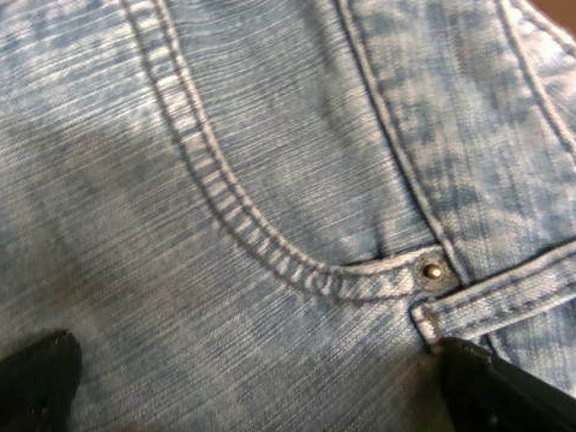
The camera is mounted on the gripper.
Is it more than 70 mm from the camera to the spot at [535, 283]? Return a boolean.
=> true
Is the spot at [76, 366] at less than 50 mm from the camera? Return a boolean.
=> false
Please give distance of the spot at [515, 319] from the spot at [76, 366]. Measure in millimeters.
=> Approximately 110 mm.
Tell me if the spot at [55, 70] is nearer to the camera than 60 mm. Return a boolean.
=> false
